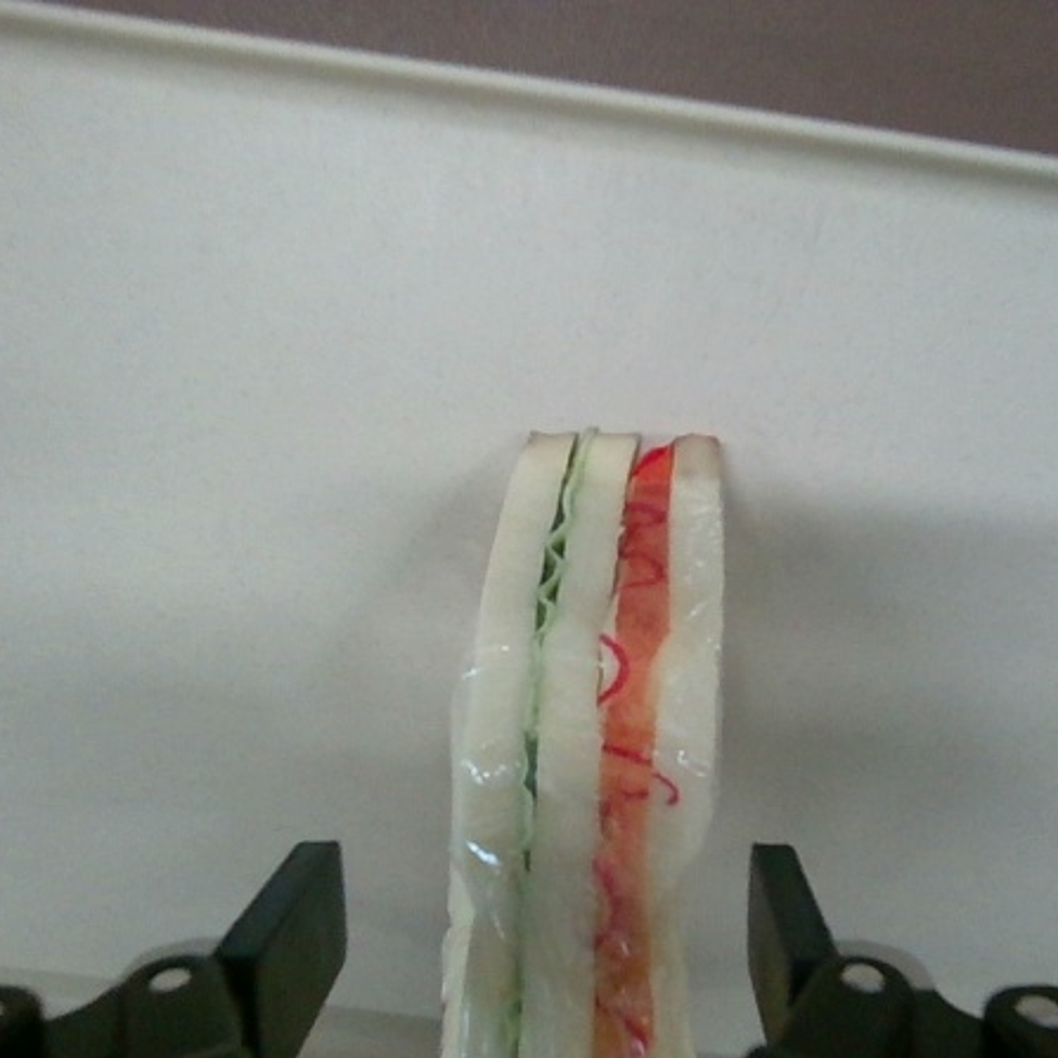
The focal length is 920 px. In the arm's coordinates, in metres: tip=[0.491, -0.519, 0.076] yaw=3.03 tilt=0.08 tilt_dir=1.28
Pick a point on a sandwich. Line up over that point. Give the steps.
Sandwich: at (592, 784)
Spot straight below the gripper: (551, 874)
Gap right in the image ≈ 0.007 m
Gap up in the image ≈ 0.018 m
Image right, in the arm's axes = (cos(yaw), sin(yaw)) = (cos(3.03), sin(3.03)) = (-0.994, 0.111)
Image up, in the arm's axes = (-sin(yaw), cos(yaw)) = (-0.111, -0.994)
Move = gap right * image right + gap up * image up = 0.007 * (-0.994, 0.111) + 0.018 * (-0.111, -0.994) = (-0.009, -0.017) m
Target = tip + move = (0.491, -0.519) + (-0.009, -0.017) = (0.482, -0.536) m
Distance to move = sqrt((-0.009)^2 + (-0.017)^2) = 0.019 m
Lined up already (within 0.02 m)? 0.019 < 0.02, so yes
